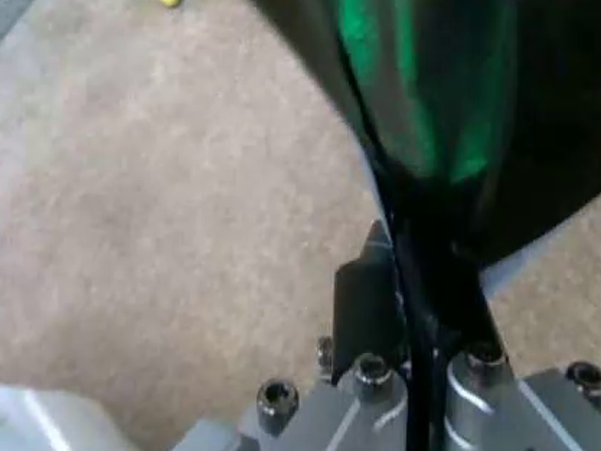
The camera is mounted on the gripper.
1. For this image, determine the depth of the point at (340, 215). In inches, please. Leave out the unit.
16.1
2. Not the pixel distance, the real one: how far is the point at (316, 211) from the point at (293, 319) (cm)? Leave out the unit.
7.6
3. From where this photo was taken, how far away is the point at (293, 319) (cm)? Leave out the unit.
39.0
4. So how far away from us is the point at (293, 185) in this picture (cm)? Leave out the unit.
43.1
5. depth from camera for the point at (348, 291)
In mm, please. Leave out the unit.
112
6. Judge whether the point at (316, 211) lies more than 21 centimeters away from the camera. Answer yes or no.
yes
